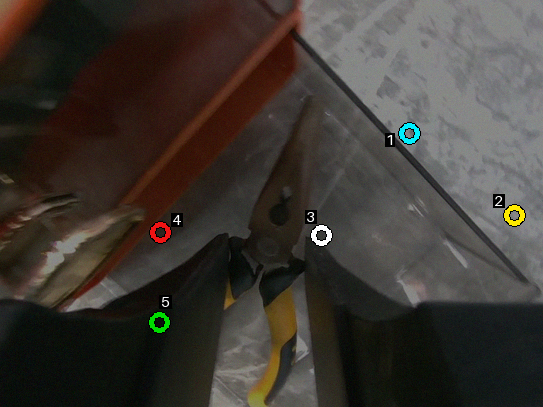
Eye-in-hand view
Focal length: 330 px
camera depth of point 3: 7.2 inches
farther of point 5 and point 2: Point 2
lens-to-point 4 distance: 7.4 inches
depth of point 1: 6.7 inches
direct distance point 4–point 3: 3.5 inches
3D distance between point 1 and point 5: 6.0 inches
